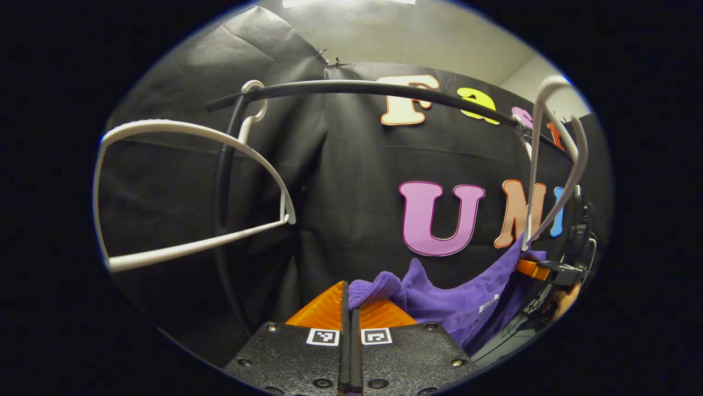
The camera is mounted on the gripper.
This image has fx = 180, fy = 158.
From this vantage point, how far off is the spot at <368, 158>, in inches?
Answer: 22.7in
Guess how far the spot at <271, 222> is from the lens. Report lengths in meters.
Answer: 0.407m
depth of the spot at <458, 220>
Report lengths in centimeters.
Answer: 51.9cm
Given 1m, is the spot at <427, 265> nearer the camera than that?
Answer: yes
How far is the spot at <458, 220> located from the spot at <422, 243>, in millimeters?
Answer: 159mm
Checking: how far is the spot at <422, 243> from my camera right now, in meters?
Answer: 0.532m
